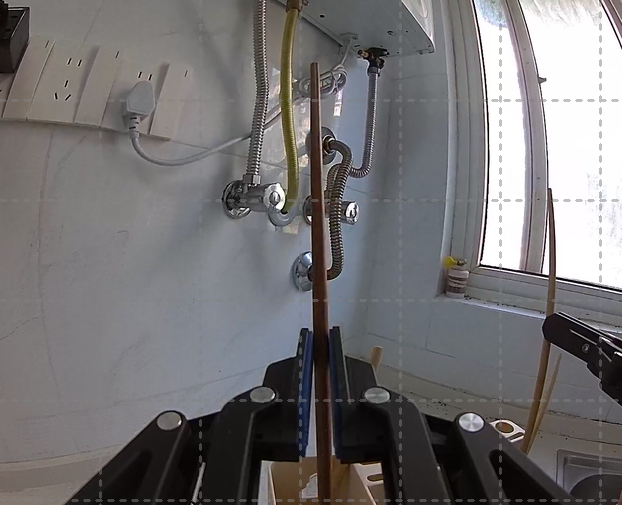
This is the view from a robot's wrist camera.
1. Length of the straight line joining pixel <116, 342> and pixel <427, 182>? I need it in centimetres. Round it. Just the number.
59
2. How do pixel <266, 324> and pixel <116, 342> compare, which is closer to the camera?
pixel <116, 342>
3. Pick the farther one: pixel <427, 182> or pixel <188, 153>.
pixel <427, 182>
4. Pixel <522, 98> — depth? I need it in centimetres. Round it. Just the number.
50
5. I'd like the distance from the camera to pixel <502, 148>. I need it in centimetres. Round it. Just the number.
55
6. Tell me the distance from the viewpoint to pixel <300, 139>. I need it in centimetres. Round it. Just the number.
43
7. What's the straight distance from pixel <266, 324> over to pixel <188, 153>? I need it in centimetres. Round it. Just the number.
27
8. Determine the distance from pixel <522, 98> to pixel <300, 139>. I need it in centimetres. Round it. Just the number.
55
